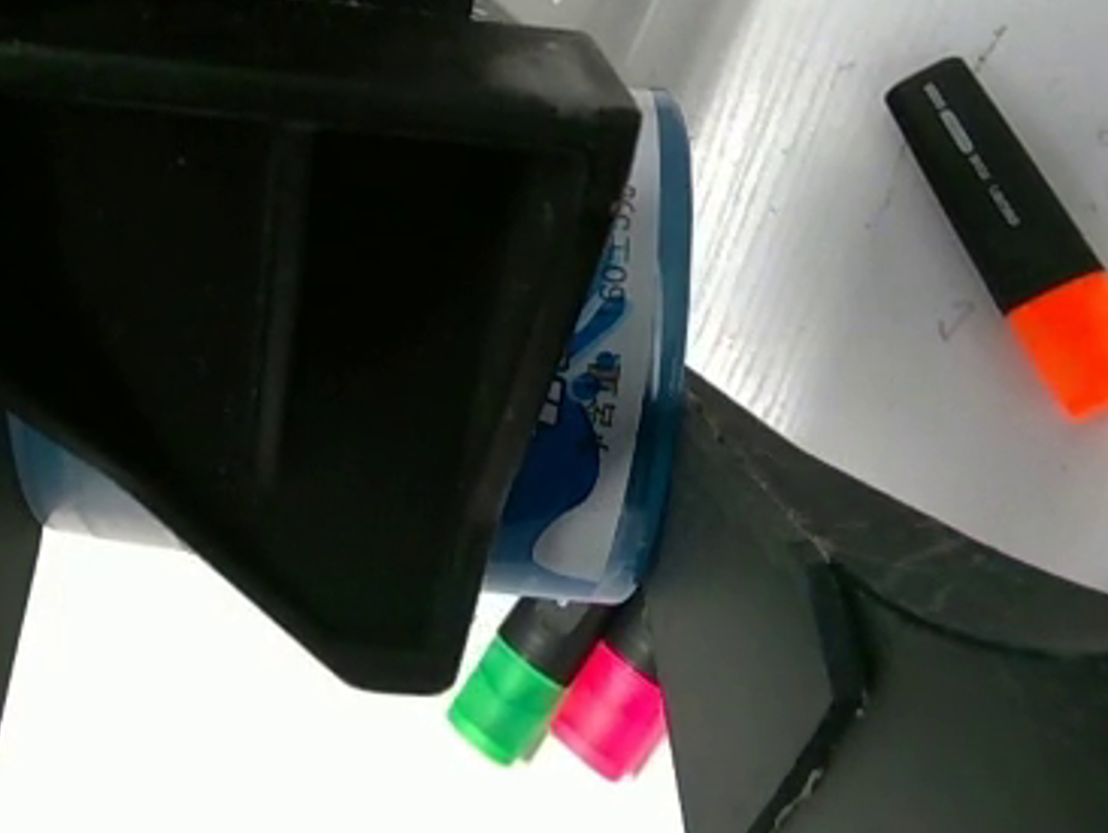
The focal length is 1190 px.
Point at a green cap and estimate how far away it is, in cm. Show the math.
Pixel: (504, 707)
Opposite edges: (475, 748), (535, 668)
Size in pixels = sqrt((535 - 475)**2 + (748 - 668)**2) = 100 px
True size ~ 3.1 cm
Distance from the camera = focal length * true size / size in pixels = 1190 * 3.1 / 100 = 36.9 cm
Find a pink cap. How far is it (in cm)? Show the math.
Pixel: (610, 719)
Opposite edges: (574, 685), (652, 747)
Size in pixels = sqrt((652 - 574)**2 + (747 - 685)**2) = 100 px
True size ~ 2.8 cm
Distance from the camera = focal length * true size / size in pixels = 1190 * 2.8 / 100 = 33.3 cm
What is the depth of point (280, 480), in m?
0.106
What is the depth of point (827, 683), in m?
0.079
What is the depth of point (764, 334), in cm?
36.0
